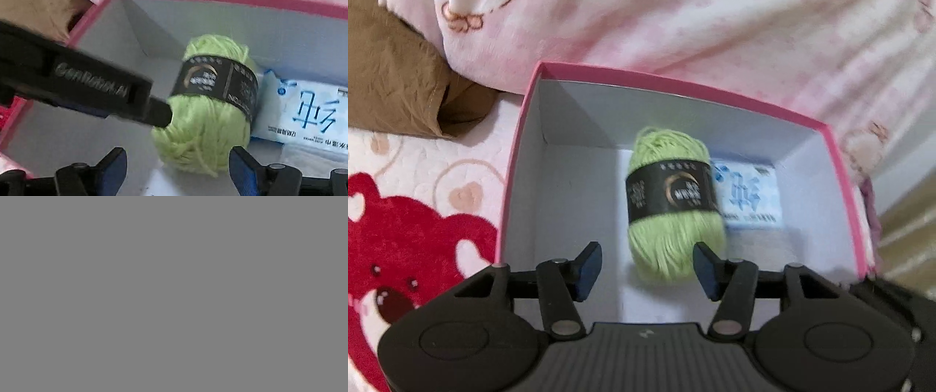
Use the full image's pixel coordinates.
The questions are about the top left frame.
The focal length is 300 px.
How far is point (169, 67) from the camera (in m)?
0.345
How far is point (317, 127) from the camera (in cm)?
24.6
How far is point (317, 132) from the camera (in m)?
0.243
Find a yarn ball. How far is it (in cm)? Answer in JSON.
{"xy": [208, 125], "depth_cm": 21.7}
